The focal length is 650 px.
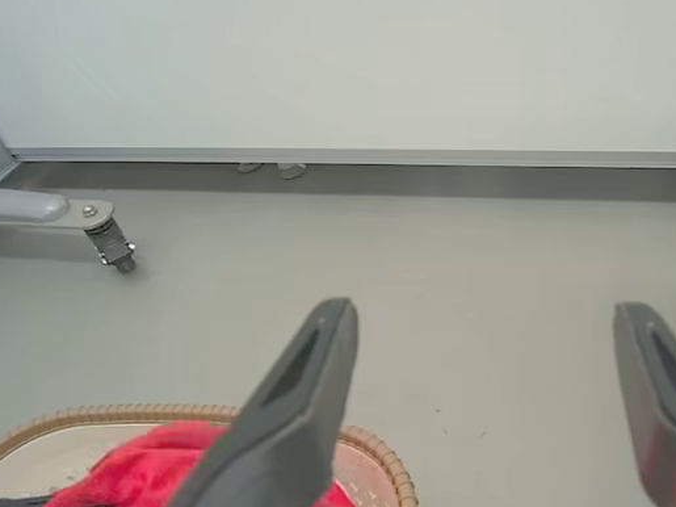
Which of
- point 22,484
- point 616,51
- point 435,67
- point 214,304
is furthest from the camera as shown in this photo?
point 214,304

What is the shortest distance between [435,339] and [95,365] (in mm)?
351

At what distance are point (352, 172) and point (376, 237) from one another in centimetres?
14.2

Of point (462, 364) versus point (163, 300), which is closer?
point (462, 364)

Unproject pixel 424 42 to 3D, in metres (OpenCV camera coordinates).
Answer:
(0.087, -0.211, 0.643)

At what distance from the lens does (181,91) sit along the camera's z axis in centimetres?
78.0

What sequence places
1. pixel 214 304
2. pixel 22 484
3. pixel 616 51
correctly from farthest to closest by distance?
1. pixel 214 304
2. pixel 616 51
3. pixel 22 484

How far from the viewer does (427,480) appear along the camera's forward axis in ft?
1.680

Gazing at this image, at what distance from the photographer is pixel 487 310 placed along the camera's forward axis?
630 millimetres

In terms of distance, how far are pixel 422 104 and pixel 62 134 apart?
47.6cm

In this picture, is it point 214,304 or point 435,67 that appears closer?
point 435,67

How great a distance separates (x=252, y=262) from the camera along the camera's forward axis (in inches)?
30.51

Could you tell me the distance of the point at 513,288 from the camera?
2.110ft

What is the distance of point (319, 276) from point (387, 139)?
0.567 feet

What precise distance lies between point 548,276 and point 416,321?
145 millimetres

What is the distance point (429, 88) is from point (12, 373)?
0.526 meters

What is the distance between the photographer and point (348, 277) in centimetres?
71.6

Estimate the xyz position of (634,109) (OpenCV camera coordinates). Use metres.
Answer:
(0.298, -0.147, 0.613)

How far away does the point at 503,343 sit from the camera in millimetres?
594

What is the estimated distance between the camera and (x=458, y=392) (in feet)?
1.859

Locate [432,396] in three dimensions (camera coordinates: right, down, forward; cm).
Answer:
(8.5, 12.9, 57.2)

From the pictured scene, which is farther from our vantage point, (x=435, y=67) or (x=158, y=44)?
(x=158, y=44)

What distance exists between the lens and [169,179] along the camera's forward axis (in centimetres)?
95.2
